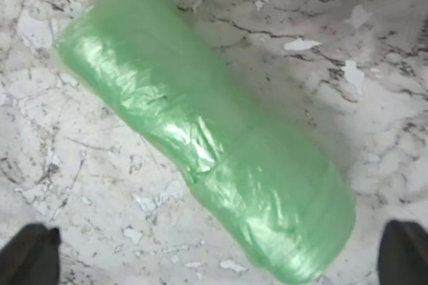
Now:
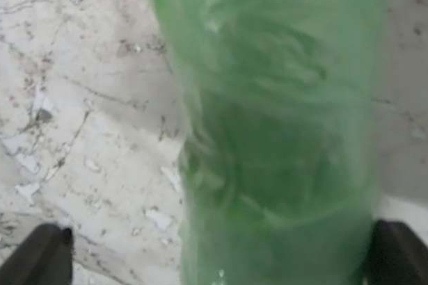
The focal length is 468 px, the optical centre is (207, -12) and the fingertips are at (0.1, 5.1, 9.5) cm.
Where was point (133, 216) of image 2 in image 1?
[115, 236]
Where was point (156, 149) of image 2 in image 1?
[128, 180]
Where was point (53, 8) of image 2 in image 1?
[60, 92]
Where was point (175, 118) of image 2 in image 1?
[138, 155]
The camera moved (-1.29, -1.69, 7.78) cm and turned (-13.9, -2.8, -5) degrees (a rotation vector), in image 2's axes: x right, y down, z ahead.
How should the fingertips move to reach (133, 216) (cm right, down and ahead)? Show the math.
Same point in image 1: (115, 236)
Lens distortion: small
Corrected for the turn = (115, 236) rotated by (13.9, 2.8, 5) degrees = (131, 97)
Shift in y = 97 - 216 = -119 px
Pixels from centre = 97 - (-12) = 109 px
Depth = (focal length * move down - pixels from centre * move ahead) / shift = (468 * (-1.69) - 109 * 7.78) / (-119) = (-790.92 - 848.02) / (-119) = -1638.94 / (-119) = 13.8 cm
Right of the camera ≈ -2.2 cm
Down from the camera ≈ 6.3 cm
From the fingertips = (right, down, depth) - fingertips = (-2.2, 6.3, 13.8) - (0.1, 5.1, 9.5) = (-2.3, 1.2, 4.3) cm
If I closed now, would that point be between the fingertips? no
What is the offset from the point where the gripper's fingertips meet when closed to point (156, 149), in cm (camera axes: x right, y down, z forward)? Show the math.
Same point in image 1: (128, 180)
Lens distortion: small
Corrected for the turn = (128, 180) rotated by (13.9, 2.8, 5) degrees = (145, 50)
Shift in y = 50 - 149 = -99 px
Pixels from centre = 50 - (-12) = 62 px
Depth = (focal length * move down - pixels from centre * move ahead) / shift = (468 * (-1.69) - 62 * 7.78) / (-99) = (-790.92 - 482.36) / (-99) = -1273.28 / (-99) = 12.9 cm
Right of the camera ≈ -1.4 cm
Down from the camera ≈ 4.1 cm
From the fingertips = (right, down, depth) - fingertips = (-1.4, 4.1, 12.9) - (0.1, 5.1, 9.5) = (-1.5, -1.0, 3.4) cm
If I closed now, would that point be between the fingertips? no
